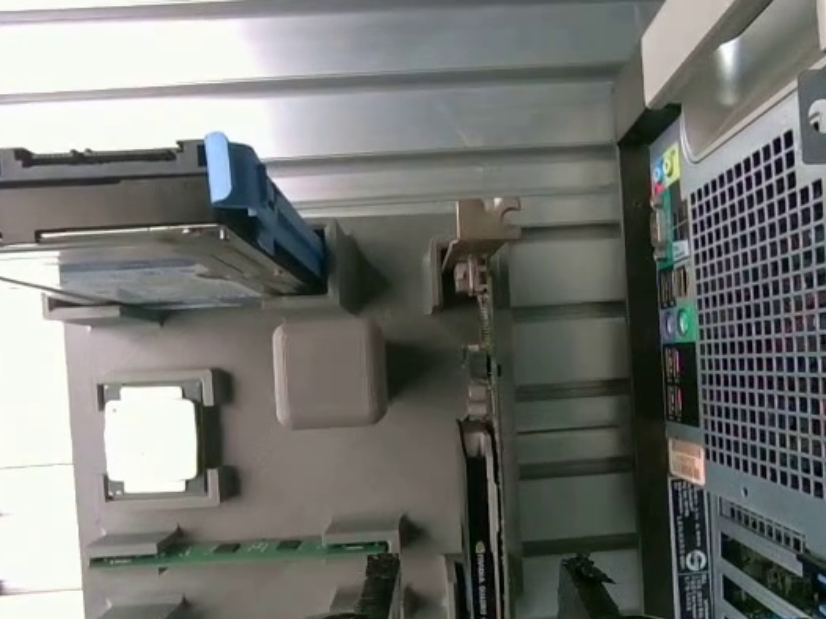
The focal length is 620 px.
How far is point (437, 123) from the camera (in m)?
0.307
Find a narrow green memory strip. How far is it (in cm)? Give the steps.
Location: (255, 550)
Edge pixels: (91, 559), (386, 544)
Span in the image = √((386 − 91)² + (559 − 544)²) = 295 px
Actual span ≈ 13.5 cm
Distance from the camera = focal length × actual span / span in the image = 620 × 13.5 / 295 = 28.4 cm
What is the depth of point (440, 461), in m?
0.309
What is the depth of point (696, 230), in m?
0.253
